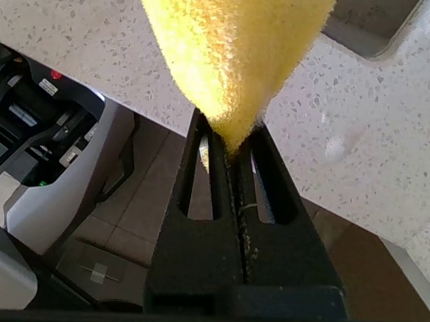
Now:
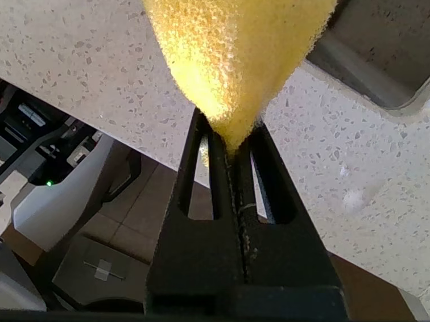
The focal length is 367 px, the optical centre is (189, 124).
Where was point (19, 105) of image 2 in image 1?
[10, 106]
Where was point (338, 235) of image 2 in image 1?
[323, 186]
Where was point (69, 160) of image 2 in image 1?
[61, 161]
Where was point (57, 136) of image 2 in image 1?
[49, 136]
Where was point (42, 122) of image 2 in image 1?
[34, 122]
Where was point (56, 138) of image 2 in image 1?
[48, 139]
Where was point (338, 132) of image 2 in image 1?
[317, 78]
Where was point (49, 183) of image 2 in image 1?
[42, 183]
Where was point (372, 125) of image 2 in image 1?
[349, 70]
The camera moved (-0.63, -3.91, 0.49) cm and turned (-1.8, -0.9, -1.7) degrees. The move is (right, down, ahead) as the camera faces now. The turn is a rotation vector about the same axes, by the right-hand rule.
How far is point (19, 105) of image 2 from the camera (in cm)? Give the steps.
Match in image 1: (10, 106)
Lens distortion: small
With the camera's turn undone = (10, 106) rotated by (1.8, 0.9, 1.7) degrees = (17, 89)
Disparity in y = 89 - 105 = -16 px
Pixels from centre = 89 - 124 = -35 px
Depth = (focal length * move down - pixels from centre * move ahead) / disparity = (367 * (-3.91) - (-35) * 0.49) / (-16) = (-1434.97 - (-17.15)) / (-16) = -1417.82 / (-16) = 88.6 cm
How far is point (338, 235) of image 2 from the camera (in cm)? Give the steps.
Match in image 1: (323, 186)
Lens distortion: small
With the camera's turn undone = (323, 186) rotated by (1.8, 0.9, 1.7) degrees = (327, 179)
Disparity in y = 179 - 235 = -56 px
Pixels from centre = 179 - 124 = 55 px
Depth = (focal length * move down - pixels from centre * move ahead) / disparity = (367 * (-3.91) - 55 * 0.49) / (-56) = (-1434.97 - 26.95) / (-56) = -1461.92 / (-56) = 26.1 cm
